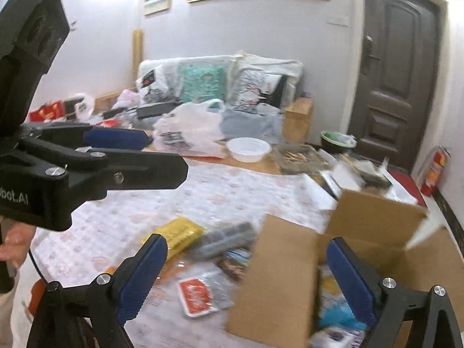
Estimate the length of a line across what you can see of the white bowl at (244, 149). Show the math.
True span ≈ 13.3 cm
Edge pixels: (228, 150), (270, 150)
Span in the image = 270 - 228 = 42 px
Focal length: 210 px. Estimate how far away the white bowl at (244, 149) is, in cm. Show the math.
Distance = focal length × true span / span in the image = 210 × 13.3 / 42 = 66.5 cm
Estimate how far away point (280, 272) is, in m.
0.189
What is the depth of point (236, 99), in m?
1.653
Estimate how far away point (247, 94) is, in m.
1.585
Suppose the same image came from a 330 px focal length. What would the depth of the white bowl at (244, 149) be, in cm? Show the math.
Distance = focal length × true span / span in the image = 330 × 13.3 / 42 = 104.5 cm
